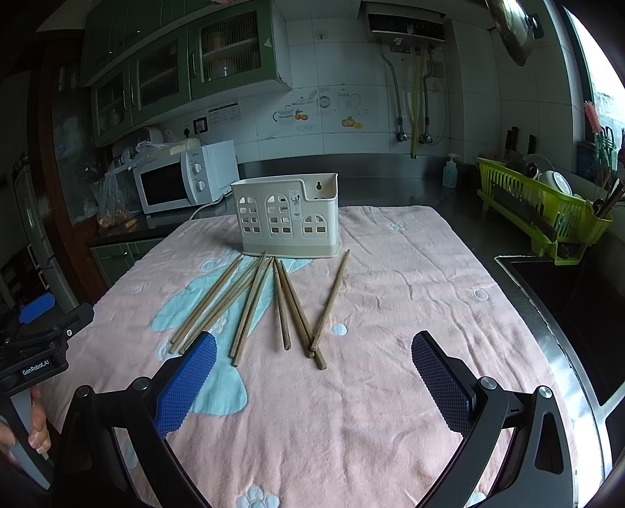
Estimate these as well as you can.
The real-world distance between the spot at pixel <163, 165> and the spot at pixel <457, 118> is approximately 134.4 cm.
The extra depth of the spot at pixel <181, 232> over the spot at pixel <479, 242> is 16.3 cm.
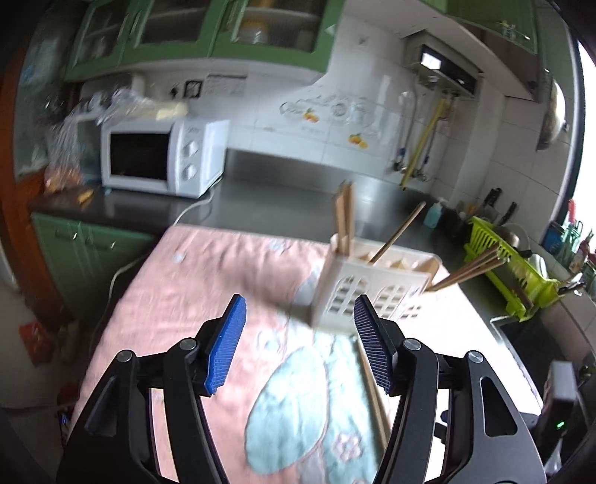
The real-world distance between the spot at pixel <130, 207> and the spot at pixel <202, 162> is approximately 27.0 cm.
The extra depth of the spot at pixel <202, 162> over the spot at pixel <218, 263> is 19.0 cm.
